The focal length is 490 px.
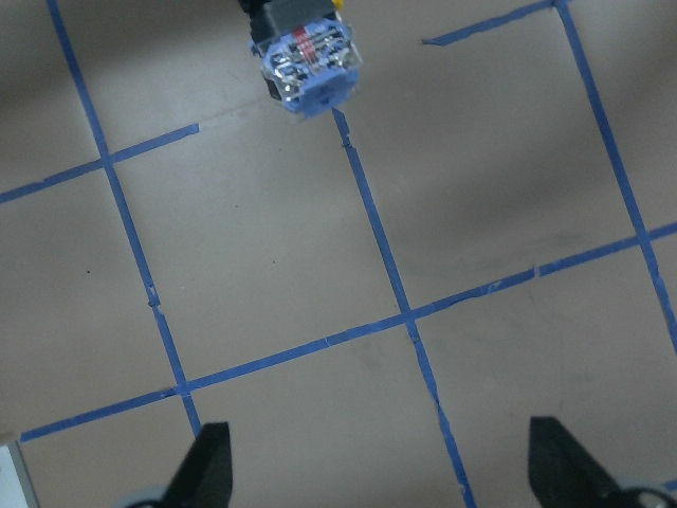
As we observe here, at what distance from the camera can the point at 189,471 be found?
117mm

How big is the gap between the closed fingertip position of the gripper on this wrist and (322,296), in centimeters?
33.6

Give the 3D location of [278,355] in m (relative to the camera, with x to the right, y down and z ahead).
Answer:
(-0.063, 0.102, 0.498)

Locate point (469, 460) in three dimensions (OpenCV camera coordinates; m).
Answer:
(0.127, 0.205, 0.488)

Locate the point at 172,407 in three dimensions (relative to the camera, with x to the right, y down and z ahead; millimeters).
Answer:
(-172, 158, 505)

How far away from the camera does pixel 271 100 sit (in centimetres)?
49.4

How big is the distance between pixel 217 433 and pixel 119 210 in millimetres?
426

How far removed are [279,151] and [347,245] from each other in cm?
11.6

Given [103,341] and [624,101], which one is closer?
[624,101]

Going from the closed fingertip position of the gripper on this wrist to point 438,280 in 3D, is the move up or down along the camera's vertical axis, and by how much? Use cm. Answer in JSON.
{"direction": "up", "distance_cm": 3.1}

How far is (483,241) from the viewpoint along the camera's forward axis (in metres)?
0.484

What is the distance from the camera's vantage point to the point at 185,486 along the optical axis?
11.2 centimetres

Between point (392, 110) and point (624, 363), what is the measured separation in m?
0.335

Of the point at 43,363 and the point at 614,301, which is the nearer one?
the point at 614,301

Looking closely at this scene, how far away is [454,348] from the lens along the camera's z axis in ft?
1.599

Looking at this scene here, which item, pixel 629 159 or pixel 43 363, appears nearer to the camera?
pixel 629 159

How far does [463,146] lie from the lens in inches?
19.06

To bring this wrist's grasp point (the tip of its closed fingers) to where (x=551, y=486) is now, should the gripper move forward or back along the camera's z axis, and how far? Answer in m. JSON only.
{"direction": "back", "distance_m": 0.031}

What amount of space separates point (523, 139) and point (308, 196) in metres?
0.218

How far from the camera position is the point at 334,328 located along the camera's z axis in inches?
19.46

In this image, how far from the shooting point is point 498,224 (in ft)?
1.585

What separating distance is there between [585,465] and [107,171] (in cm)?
50.8

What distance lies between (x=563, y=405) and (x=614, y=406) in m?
0.049

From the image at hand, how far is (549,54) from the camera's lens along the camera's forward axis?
0.478m

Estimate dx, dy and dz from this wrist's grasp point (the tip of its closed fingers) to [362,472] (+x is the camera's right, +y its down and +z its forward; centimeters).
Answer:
(1.0, 16.2, 33.5)
